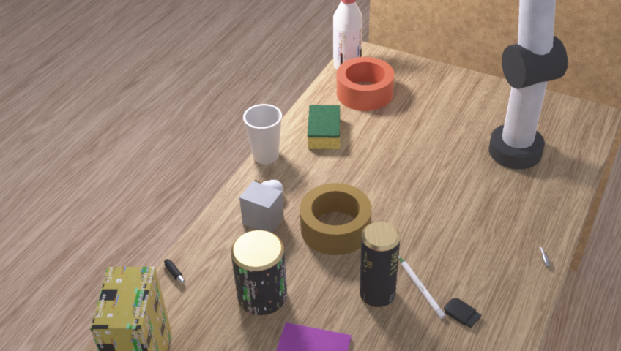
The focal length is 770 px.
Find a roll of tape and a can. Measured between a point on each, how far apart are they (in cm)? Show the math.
Roll of tape: pixel (334, 202), depth ~ 125.3 cm
Can: pixel (378, 264), depth ~ 105.2 cm
Offset in the image plane ~ 9.5 cm
Depth offset = 125.3 - 105.2 = 20.1 cm
Distance = sqrt(offset in the image plane**2 + depth offset**2) = sqrt(9.5**2 + 20.1**2) = 22.2 cm
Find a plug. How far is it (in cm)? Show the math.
Location: (462, 312)
Edge pixels: (447, 302), (476, 321)
Size in pixels = sqrt((476 - 447)**2 + (321 - 302)**2) = 35 px
Physical size ~ 4.8 cm
Distance from the camera = focal length * physical size / size in pixels = 770 * 4.8 / 35 = 105.6 cm
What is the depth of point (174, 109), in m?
2.454
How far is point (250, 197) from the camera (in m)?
1.209
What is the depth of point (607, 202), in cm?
210.7
